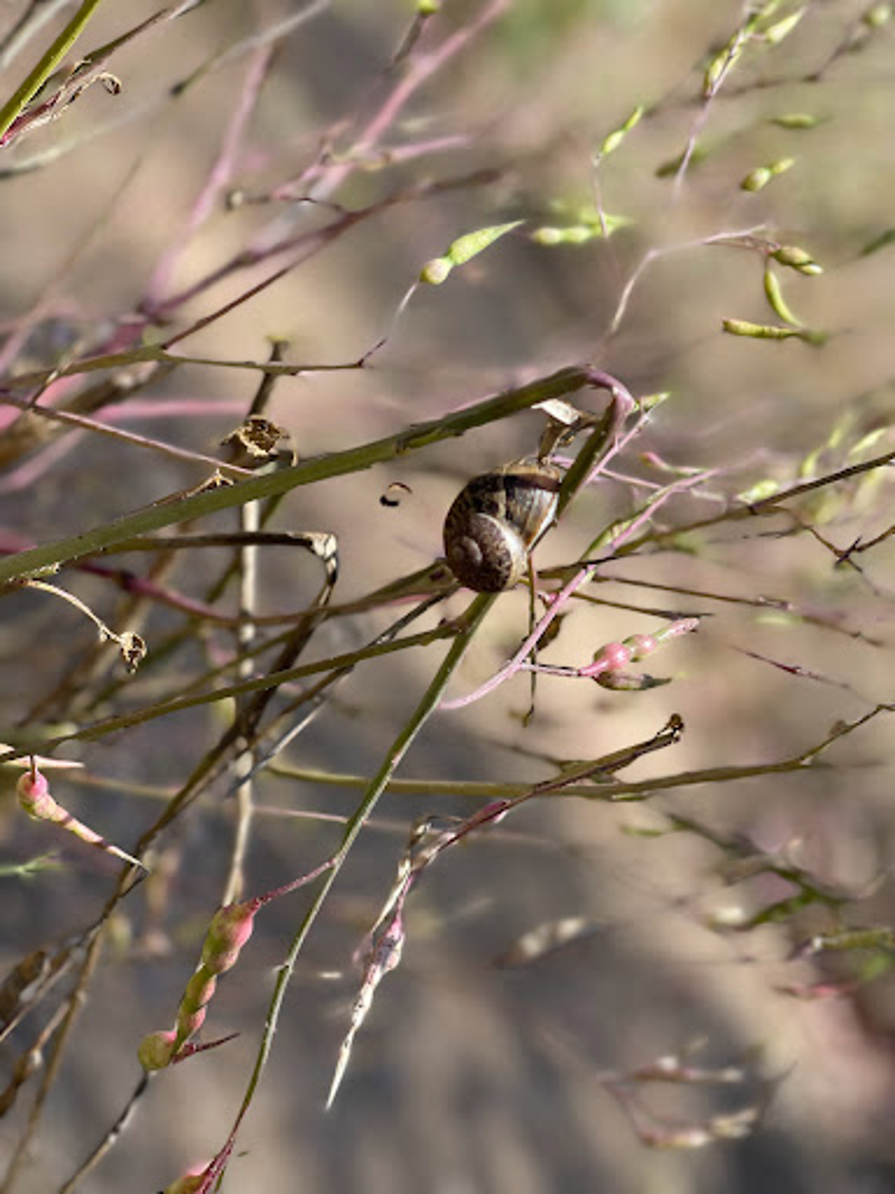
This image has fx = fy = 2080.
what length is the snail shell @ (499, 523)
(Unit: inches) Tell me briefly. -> It comes to about 0.9 inches.
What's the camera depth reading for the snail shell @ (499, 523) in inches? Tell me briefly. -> About 13.3 inches.
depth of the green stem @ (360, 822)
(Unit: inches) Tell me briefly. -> Maybe 13.3 inches.
